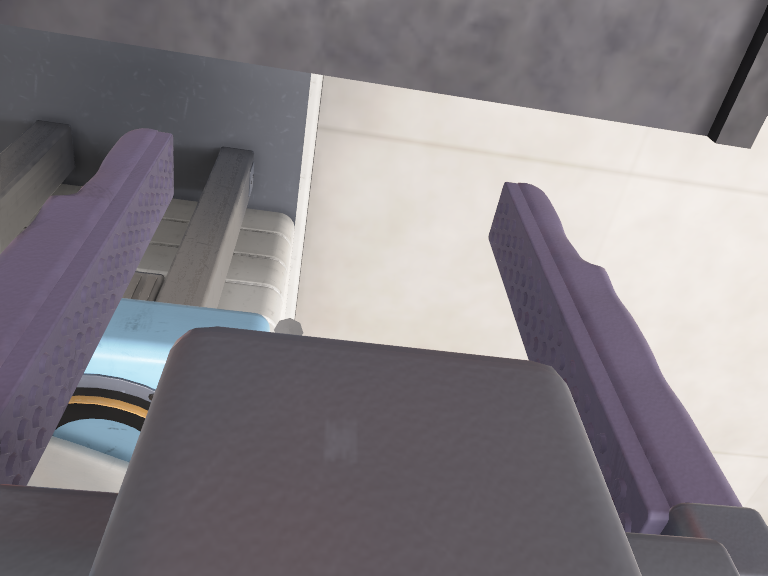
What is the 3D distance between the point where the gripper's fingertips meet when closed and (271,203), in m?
1.048

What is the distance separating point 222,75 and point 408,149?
0.446 m

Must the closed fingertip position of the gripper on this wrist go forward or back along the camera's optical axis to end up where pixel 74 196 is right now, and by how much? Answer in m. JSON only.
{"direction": "back", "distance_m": 0.043}

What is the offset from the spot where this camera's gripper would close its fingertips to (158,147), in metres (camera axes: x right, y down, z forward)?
(-0.039, -0.006, -0.018)

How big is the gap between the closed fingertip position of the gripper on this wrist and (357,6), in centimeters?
34.5

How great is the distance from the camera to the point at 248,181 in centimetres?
109.5

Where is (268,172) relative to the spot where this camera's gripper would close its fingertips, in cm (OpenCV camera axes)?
(-19.1, -17.7, 98.9)

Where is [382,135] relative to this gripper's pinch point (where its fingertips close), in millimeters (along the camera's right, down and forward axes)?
(8, -288, 1190)

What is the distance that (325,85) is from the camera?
129.4cm

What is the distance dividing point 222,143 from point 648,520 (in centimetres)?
111.7

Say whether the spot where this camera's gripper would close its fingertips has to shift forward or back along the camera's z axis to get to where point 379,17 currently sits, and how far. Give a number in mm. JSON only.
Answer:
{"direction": "forward", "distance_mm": 303}

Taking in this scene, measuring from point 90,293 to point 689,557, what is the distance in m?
0.092

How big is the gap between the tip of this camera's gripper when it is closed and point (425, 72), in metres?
0.355

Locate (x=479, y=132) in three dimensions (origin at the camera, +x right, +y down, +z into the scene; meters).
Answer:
(0.196, -0.320, 1.360)

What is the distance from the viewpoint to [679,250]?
1.540 meters

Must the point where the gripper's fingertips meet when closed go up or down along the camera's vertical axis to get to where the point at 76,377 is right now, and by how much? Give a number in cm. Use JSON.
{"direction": "down", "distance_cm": 4.0}

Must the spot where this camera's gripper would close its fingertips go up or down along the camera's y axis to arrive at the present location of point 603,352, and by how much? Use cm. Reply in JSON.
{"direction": "down", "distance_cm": 3.6}

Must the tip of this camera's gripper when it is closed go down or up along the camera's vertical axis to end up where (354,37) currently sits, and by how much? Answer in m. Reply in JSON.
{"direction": "up", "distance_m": 0.155}

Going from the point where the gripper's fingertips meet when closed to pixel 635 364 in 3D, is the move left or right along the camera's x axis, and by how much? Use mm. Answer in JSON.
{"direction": "right", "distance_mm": 53}

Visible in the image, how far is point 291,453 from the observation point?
4.1cm
